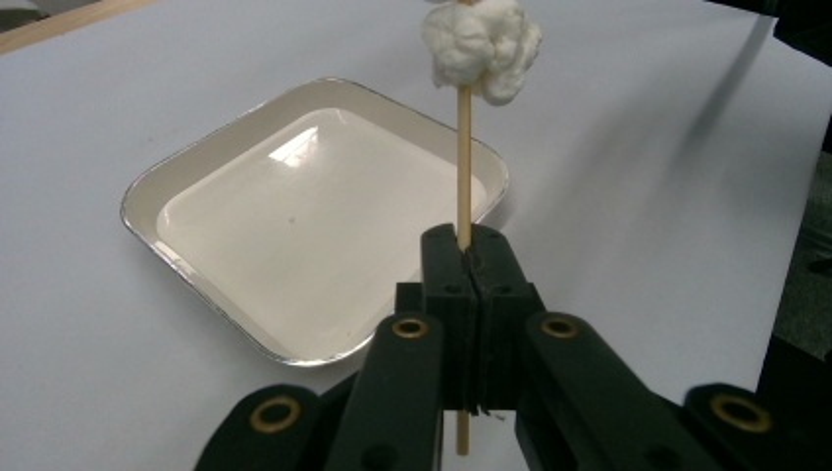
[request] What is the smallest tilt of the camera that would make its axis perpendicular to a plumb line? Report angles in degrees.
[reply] 51
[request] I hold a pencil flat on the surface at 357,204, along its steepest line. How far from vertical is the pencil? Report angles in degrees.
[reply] 89
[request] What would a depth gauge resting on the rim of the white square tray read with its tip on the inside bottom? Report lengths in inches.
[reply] 0.6
